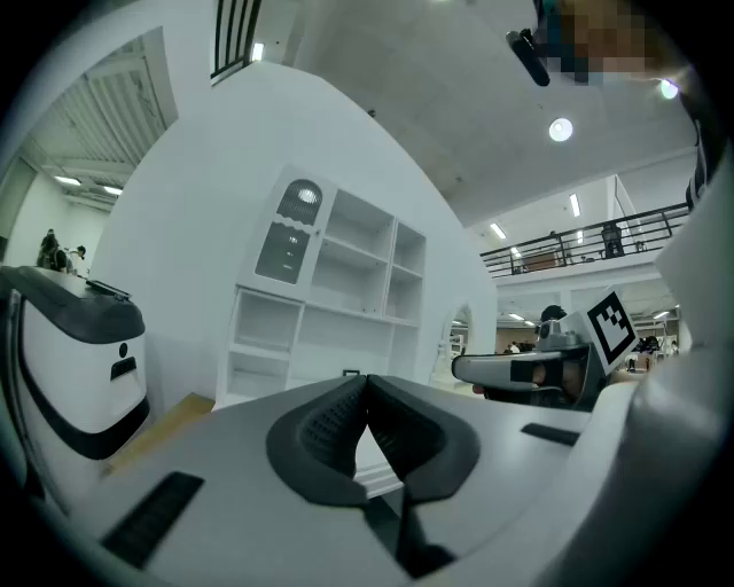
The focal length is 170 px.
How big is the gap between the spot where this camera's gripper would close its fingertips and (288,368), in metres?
0.757

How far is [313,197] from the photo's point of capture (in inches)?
30.95

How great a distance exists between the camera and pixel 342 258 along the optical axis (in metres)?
1.036

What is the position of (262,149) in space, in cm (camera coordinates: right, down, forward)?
(-71.7, -97.2, 88.5)

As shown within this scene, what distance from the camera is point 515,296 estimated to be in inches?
150.72

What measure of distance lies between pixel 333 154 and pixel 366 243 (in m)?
0.797

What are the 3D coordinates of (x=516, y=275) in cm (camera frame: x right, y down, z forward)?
(377.8, -38.3, 357.1)

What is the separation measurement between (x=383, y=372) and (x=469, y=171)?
553.8 centimetres

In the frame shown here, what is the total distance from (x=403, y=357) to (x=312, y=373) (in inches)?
24.00

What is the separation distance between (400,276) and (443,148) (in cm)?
461.6

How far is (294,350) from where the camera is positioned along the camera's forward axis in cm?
71.8

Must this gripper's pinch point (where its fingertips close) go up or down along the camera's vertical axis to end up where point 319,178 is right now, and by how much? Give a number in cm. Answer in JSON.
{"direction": "up", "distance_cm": 64.9}

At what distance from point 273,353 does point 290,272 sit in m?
0.372

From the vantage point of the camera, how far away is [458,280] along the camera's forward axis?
70.19 inches

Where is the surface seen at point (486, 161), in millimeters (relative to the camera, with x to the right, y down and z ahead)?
(3155, -3420, 3377)

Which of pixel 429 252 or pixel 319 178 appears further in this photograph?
pixel 429 252

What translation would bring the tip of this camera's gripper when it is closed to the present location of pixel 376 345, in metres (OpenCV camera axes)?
(0.063, 0.335, 1.082)

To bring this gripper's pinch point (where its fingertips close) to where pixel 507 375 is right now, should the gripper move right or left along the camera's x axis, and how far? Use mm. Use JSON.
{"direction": "right", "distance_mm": 122}

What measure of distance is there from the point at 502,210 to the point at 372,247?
546.5 cm

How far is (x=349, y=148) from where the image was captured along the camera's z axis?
1246 mm

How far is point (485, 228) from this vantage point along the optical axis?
545.6 cm

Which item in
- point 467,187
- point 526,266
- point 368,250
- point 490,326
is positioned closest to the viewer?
point 368,250

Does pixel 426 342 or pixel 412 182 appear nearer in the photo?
pixel 426 342

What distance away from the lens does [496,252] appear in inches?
169.79

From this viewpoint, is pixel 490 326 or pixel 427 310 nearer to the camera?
pixel 427 310

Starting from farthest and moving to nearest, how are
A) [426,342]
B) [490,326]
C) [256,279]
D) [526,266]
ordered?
1. [526,266]
2. [490,326]
3. [426,342]
4. [256,279]

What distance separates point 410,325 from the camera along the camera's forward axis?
105.8 centimetres
